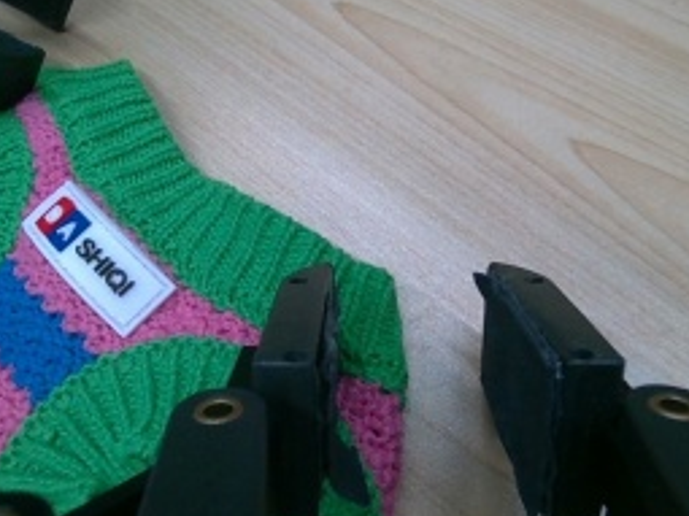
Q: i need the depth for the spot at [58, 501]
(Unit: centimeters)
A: approx. 8.5 centimeters
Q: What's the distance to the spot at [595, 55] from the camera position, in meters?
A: approx. 0.147 meters
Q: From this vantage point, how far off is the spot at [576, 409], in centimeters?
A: approx. 6.6 centimeters
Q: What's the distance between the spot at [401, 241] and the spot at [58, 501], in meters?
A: approx. 0.079 meters
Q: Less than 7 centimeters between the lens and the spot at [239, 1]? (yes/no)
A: no
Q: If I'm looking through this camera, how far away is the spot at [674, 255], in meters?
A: approx. 0.120 meters
